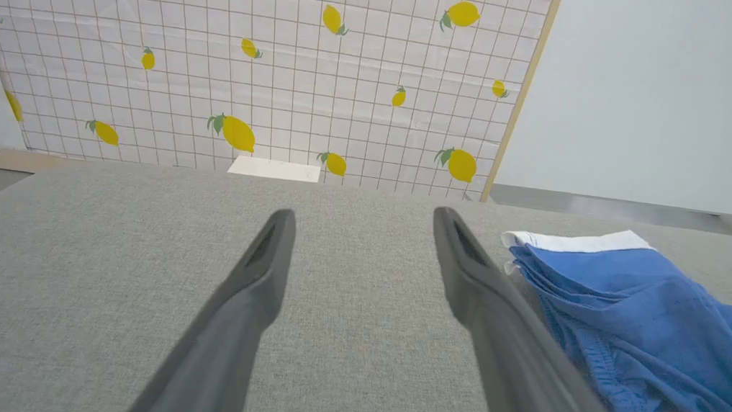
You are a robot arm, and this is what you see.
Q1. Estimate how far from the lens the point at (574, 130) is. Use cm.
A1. It's about 107.7 centimetres away.

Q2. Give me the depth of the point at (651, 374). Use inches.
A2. 8.3 inches or so.

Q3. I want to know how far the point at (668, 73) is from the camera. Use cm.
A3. Maybe 99.2 centimetres.

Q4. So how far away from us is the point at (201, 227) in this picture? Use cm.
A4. About 30.3 centimetres.

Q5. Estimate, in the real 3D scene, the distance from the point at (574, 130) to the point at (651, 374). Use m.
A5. Just about 1.036 metres.

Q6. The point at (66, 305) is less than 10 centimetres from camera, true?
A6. No

